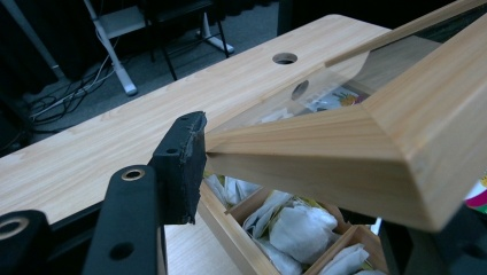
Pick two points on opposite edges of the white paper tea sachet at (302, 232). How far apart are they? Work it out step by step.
Actual size ≈ 4.2 cm
Endpoints: (290, 254), (317, 208)
Size in the image = √((317 − 290)² + (254 − 208)²) = 53 px
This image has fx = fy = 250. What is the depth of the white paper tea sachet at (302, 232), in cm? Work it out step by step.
Distance from the camera = focal length × actual size ÷ size in the image = 250 × 4.2 ÷ 53 = 19.8 cm
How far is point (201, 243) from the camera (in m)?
0.253
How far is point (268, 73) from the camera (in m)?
0.467
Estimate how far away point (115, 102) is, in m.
1.594
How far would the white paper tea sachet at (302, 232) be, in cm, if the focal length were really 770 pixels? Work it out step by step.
Distance from the camera = focal length × actual size ÷ size in the image = 770 × 4.2 ÷ 53 = 61.0 cm
